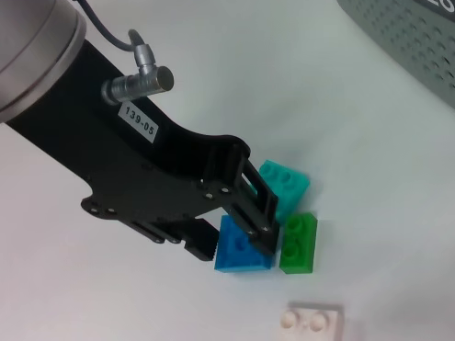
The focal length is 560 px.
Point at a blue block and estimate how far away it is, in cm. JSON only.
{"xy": [241, 247], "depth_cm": 30.7}
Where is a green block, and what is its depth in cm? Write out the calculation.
Location: (299, 243)
Edge pixels: (295, 273), (301, 213)
Size in pixels = √((301 − 295)² + (273 − 213)²) = 60 px
Real size ≈ 3.2 cm
Depth = focal length × real size ÷ size in pixels = 560 × 3.2 ÷ 60 = 29.9 cm
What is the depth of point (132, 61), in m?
0.476
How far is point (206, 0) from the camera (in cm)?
48.4
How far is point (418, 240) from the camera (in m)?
0.280
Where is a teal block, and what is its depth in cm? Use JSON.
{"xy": [283, 186], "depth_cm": 32.3}
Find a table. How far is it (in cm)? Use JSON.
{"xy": [185, 10], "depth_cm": 48.9}
